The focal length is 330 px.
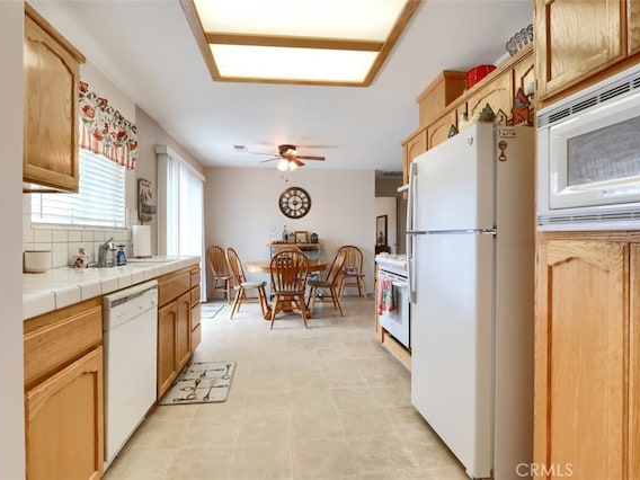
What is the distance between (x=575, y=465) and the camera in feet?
3.10

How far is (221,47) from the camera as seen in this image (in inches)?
85.6

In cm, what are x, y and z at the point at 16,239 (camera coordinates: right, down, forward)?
(-56, 0, 62)

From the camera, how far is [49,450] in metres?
1.07

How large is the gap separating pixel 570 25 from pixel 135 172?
3289mm

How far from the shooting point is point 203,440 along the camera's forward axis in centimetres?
174

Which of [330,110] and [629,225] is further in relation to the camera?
[330,110]

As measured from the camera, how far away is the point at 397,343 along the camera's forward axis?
2691 millimetres

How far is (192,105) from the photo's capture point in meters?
3.02

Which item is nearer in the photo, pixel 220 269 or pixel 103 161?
pixel 103 161

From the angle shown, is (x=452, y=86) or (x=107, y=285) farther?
(x=452, y=86)

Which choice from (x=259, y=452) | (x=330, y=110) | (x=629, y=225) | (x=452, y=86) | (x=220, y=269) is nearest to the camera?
(x=629, y=225)

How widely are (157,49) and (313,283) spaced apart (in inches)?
125

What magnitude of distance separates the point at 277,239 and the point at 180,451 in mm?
4291

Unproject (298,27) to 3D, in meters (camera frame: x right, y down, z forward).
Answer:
(-0.13, -1.28, 1.97)

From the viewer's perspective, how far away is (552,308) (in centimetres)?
104

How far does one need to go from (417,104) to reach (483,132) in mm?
1775

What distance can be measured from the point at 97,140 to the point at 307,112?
175 centimetres

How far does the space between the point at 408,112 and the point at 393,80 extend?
28.4 inches

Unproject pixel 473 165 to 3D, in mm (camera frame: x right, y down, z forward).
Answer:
(644, -313, 1342)

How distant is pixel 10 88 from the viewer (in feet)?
1.95

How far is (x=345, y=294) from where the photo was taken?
5.96 meters

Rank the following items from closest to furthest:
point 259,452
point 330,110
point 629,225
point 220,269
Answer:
1. point 629,225
2. point 259,452
3. point 330,110
4. point 220,269
